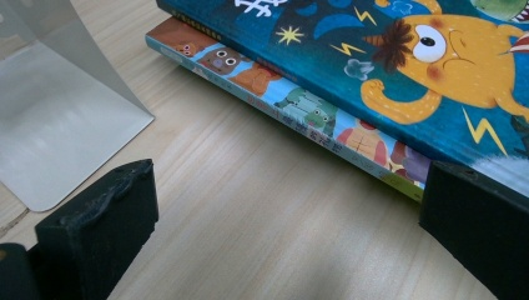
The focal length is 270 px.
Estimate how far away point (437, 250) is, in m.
0.141
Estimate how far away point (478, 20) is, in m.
0.171
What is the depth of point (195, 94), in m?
0.195
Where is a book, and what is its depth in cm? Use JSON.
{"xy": [341, 133], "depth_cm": 13.7}
